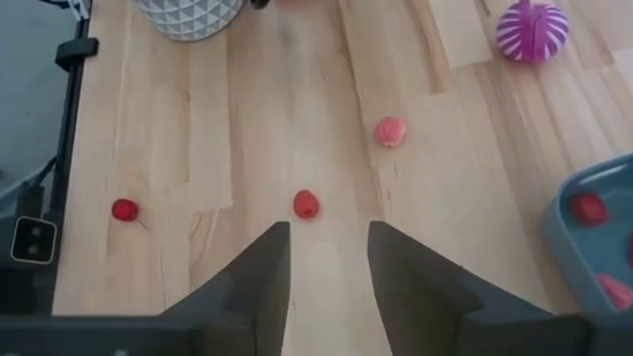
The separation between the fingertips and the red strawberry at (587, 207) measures 271 mm.
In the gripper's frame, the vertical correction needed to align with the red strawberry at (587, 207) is 70 mm down.
